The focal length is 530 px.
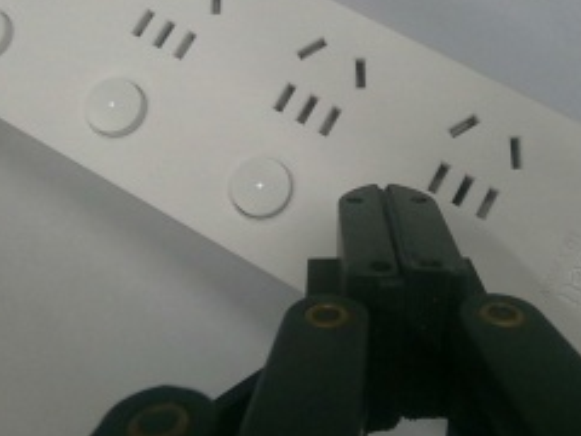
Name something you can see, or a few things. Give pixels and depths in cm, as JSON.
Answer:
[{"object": "white power strip", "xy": [180, 76], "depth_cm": 13.0}]

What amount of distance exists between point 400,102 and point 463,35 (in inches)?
2.05

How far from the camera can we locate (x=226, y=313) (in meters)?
0.152

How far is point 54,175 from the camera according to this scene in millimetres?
163

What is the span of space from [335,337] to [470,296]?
0.022 m

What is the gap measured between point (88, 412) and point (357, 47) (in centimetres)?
12.3

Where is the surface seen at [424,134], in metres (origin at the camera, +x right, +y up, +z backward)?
(0.032, 0.020, -0.121)

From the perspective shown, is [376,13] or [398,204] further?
[376,13]

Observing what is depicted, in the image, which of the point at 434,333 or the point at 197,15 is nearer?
the point at 434,333

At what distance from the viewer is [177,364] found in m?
0.152

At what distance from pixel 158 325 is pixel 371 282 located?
9.7 cm

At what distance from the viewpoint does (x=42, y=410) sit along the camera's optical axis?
0.506 ft

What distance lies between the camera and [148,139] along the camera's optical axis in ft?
0.423

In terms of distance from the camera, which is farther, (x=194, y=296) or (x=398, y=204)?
(x=194, y=296)

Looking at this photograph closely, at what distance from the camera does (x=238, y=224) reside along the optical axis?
124mm

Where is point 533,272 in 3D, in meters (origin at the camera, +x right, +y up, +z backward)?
(0.054, -0.012, -0.114)

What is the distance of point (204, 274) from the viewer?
0.155 m

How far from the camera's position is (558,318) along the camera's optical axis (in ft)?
0.369
